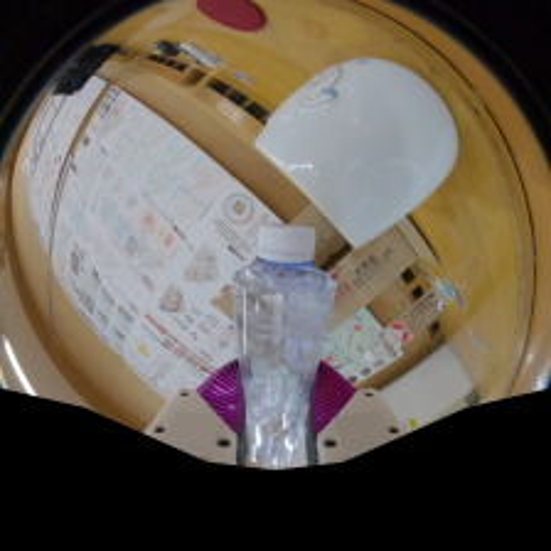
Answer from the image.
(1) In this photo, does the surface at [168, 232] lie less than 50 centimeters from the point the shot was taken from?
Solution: No
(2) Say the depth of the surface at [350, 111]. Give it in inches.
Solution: 2.4 inches
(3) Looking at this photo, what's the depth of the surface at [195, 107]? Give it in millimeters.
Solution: 456 millimeters
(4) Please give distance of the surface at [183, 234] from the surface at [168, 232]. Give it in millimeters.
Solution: 57 millimeters
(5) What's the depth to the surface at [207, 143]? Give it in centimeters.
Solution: 50.5 centimeters
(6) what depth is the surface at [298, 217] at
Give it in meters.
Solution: 0.404 meters
